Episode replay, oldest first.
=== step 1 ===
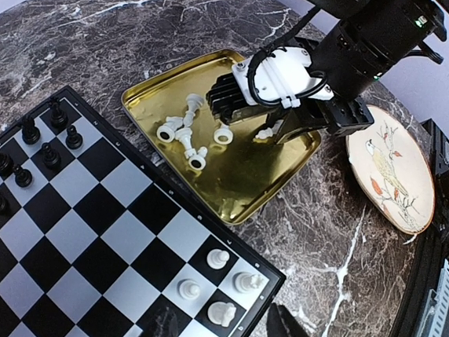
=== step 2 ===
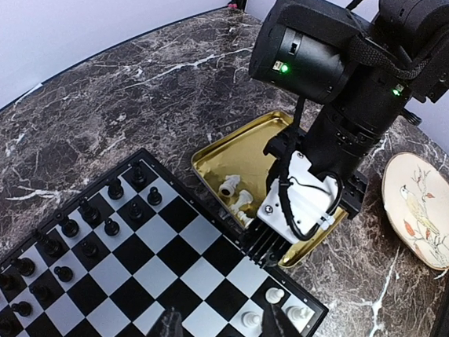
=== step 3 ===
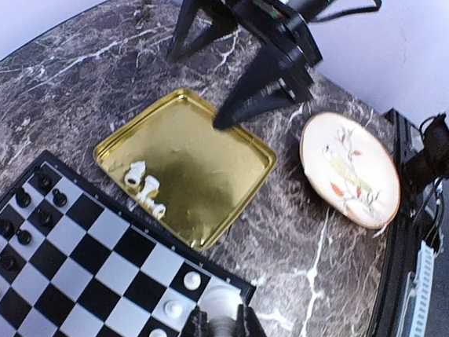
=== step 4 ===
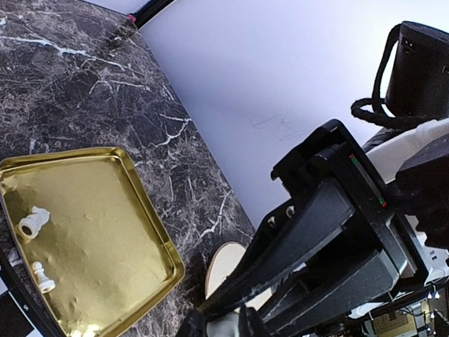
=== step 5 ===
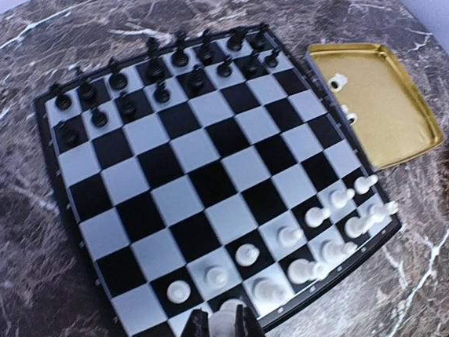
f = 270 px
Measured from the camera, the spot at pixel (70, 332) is 6.6 inches away.
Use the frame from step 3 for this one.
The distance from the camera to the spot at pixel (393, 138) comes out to 19.7 inches.
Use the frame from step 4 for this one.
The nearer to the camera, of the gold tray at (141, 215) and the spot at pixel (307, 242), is the spot at pixel (307, 242).
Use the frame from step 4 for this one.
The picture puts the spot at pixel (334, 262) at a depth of 4.4 inches.
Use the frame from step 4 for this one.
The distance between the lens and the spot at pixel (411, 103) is 5.2 inches.
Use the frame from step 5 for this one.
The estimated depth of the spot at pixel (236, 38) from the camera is 10.4 inches.
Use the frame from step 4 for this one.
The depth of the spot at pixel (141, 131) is 15.4 inches.
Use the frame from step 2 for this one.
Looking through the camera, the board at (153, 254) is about 9.8 inches away.
